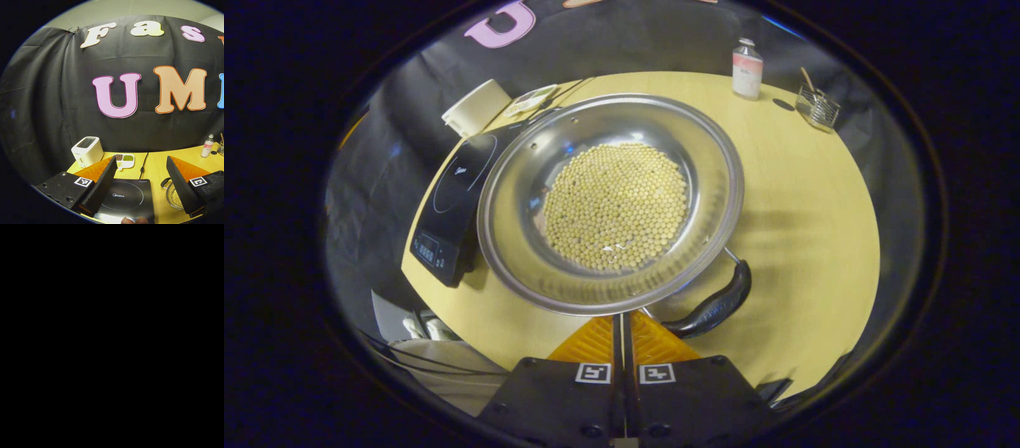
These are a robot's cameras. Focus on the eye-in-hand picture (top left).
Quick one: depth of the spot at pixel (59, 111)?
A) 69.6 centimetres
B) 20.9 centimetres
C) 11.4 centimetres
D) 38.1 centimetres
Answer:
A
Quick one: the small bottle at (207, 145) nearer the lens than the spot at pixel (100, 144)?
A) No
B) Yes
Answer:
B
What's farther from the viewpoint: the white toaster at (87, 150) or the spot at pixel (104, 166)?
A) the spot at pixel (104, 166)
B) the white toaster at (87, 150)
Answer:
B
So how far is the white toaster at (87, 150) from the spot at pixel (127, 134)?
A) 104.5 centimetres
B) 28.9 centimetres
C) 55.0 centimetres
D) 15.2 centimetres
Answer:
B
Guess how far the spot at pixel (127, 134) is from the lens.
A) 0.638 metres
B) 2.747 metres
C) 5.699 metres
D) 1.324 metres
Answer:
A
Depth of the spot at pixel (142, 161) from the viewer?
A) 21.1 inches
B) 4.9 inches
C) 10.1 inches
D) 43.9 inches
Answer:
A
